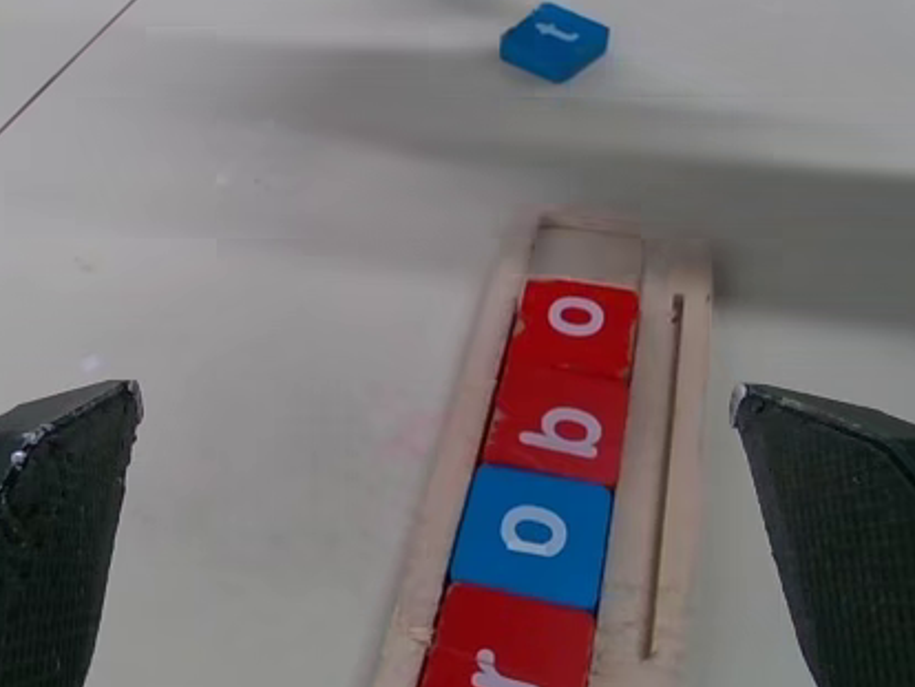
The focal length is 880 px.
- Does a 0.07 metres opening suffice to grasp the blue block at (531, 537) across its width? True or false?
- true
